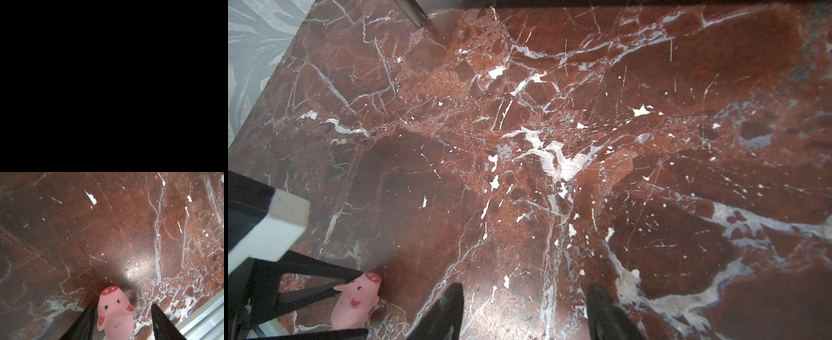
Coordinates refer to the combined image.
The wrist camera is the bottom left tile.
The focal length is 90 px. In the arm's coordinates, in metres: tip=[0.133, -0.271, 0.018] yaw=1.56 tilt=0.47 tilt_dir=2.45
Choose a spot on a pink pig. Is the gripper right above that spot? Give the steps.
Pink pig: pixel (115, 311)
Going straight down, the gripper lands at: (123, 310)
Error right in the image ≈ -0.011 m
Error up in the image ≈ 0.010 m
Image right, in the arm's axes = (cos(yaw), sin(yaw)) = (cos(1.56), sin(1.56)) = (0.011, 1.000)
Image up, in the arm's axes = (-sin(yaw), cos(yaw)) = (-1.000, 0.011)
Move = error right × image right + error up × image up = -0.011 × (0.011, 1.000) + 0.010 × (-1.000, 0.011) = (-0.010, -0.011) m
Goal = tip + move = (0.133, -0.271) + (-0.010, -0.011) = (0.123, -0.282) m
Length of the move = √((-0.010)² + (-0.011)²) = 0.015 m
Lined up (within 0.02 m)? 0.015 < 0.02, so yes
